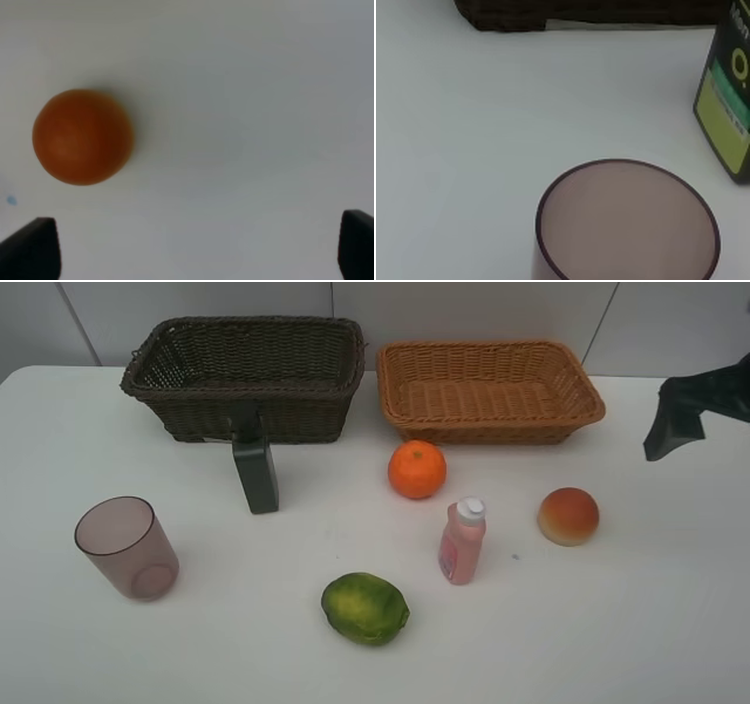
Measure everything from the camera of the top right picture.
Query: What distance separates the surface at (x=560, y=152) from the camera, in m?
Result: 0.478
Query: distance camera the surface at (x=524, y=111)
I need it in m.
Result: 0.495
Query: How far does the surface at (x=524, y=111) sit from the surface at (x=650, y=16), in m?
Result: 0.102
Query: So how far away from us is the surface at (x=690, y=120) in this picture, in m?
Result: 0.505
